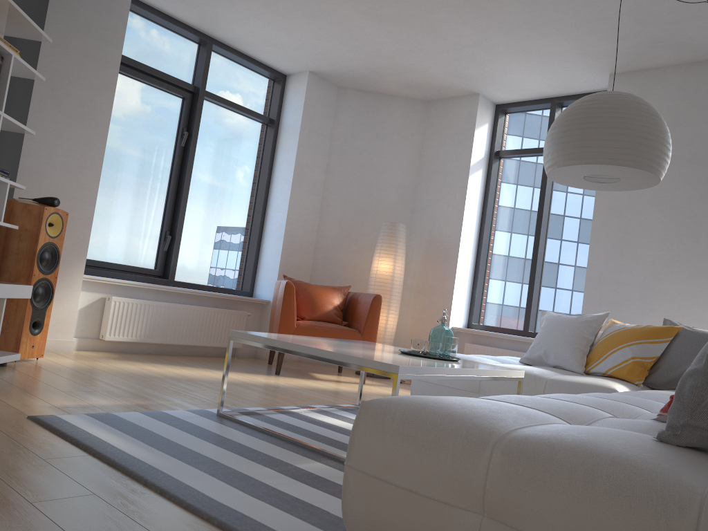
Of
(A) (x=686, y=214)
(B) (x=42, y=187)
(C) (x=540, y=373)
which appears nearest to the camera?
(C) (x=540, y=373)

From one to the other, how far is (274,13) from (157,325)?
2828 millimetres

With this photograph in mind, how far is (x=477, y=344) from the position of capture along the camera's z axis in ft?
19.8

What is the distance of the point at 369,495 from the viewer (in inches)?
60.5

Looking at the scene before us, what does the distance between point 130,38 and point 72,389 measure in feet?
11.2

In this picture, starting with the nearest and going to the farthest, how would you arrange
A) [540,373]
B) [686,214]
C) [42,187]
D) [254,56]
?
[540,373] → [42,187] → [686,214] → [254,56]

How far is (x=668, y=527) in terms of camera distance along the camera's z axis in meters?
1.10

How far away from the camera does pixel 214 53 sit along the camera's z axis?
6018 millimetres

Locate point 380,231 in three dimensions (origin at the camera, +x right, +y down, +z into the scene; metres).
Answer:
(0.27, -0.35, 6.19)

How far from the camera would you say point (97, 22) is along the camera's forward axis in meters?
4.68

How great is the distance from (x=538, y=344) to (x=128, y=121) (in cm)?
391

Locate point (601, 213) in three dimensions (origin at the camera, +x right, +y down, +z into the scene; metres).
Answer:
(2.13, -0.44, 5.28)

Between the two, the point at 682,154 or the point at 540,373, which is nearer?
the point at 540,373

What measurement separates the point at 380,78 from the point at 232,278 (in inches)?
100

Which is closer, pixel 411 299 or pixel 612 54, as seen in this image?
pixel 612 54

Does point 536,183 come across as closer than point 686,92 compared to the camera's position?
No

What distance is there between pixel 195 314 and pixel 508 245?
320 centimetres

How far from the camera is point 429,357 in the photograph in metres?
3.08

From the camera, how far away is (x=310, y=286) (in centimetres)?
563

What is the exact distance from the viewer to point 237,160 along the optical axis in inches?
248

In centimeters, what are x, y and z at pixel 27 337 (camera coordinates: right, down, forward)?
(-208, 46, 391)

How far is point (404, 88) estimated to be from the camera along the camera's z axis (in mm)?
6438

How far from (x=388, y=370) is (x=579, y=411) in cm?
78
